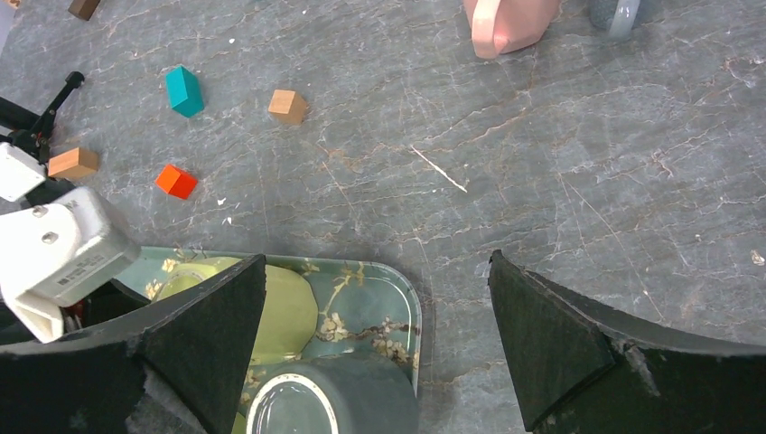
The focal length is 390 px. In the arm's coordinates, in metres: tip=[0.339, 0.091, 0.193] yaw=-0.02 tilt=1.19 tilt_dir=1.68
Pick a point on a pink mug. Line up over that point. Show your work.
Pink mug: pixel (509, 23)
Spot straight below the gripper: (448, 299)
Gap right in the picture ≈ 0.064 m
Gap up in the picture ≈ 0.185 m
Picture right, in the arm's axes = (cos(yaw), sin(yaw)) = (cos(-0.02), sin(-0.02)) = (1.000, -0.020)
Picture up, in the arm's axes = (-sin(yaw), cos(yaw)) = (0.020, 1.000)
Move = gap right * picture right + gap up * picture up = 0.064 * (1.000, -0.020) + 0.185 * (0.020, 1.000) = (0.068, 0.184) m
New position = tip + move = (0.339, 0.091) + (0.068, 0.184) = (0.407, 0.275) m
Distance to move = sqrt(0.068^2 + 0.184^2) = 0.196 m
Lined up already (within 0.02 m)? 0.196 >= 0.02, so no
